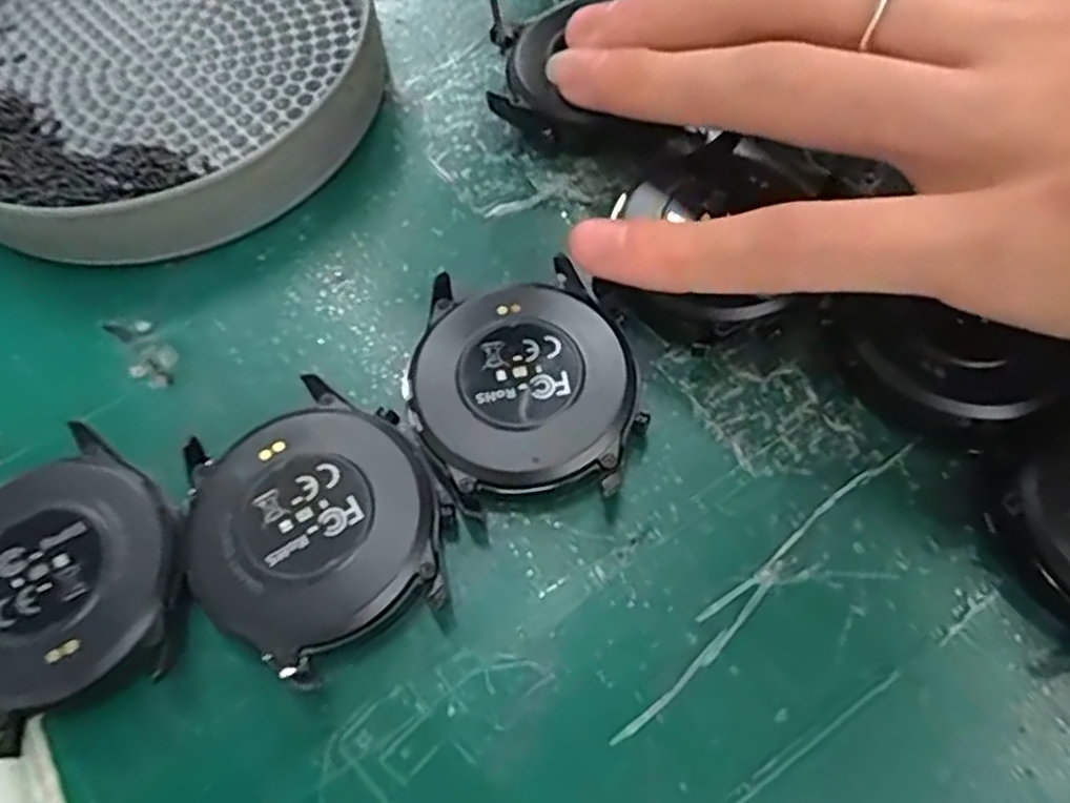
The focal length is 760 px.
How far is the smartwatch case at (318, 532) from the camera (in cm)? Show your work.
Opposite edges: (310, 373), (310, 688)
True size ≈ 5.8 cm
Size in the image = 688 - 373 = 315 px
Distance from the camera = focal length × true size / size in the image = 760 × 5.8 / 315 = 14.0 cm
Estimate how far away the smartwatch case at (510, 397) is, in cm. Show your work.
Opposite edges: (558, 255), (558, 489)
True size ≈ 4.6 cm
Size in the image = 489 - 255 = 234 px
Distance from the camera = focal length × true size / size in the image = 760 × 4.6 / 234 = 14.9 cm
